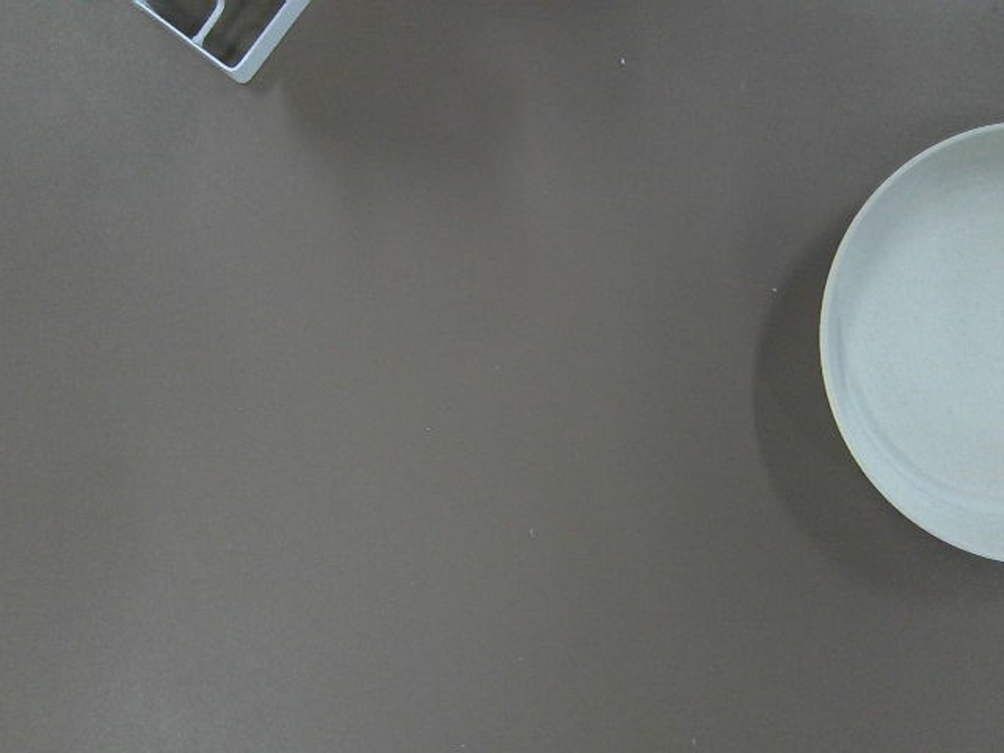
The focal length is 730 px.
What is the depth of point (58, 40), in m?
0.359
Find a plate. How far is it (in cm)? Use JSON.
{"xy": [912, 322], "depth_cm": 34.3}
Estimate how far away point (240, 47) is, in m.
0.350
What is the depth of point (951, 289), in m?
0.343
